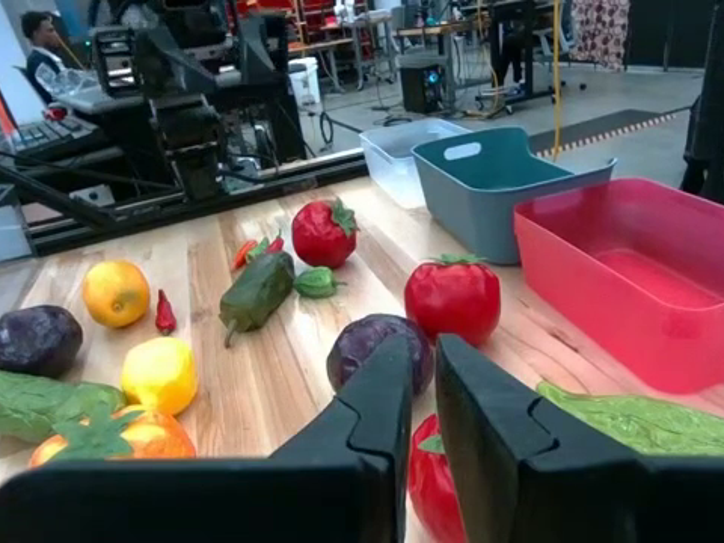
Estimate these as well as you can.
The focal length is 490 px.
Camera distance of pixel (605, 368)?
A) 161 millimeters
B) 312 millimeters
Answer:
B) 312 millimeters
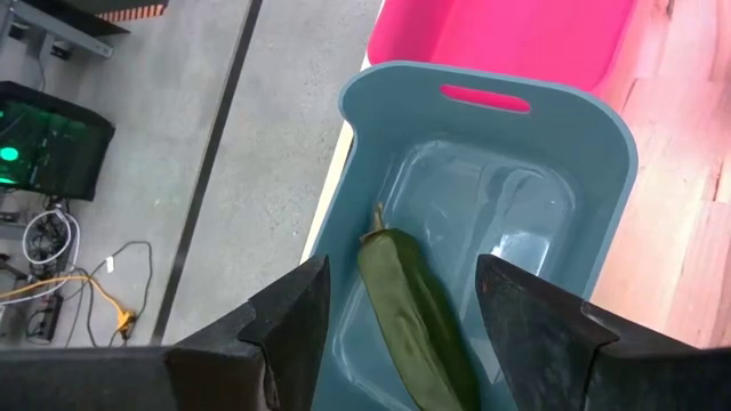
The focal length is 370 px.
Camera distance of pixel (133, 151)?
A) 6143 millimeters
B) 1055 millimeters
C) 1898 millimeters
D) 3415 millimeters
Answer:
C) 1898 millimeters
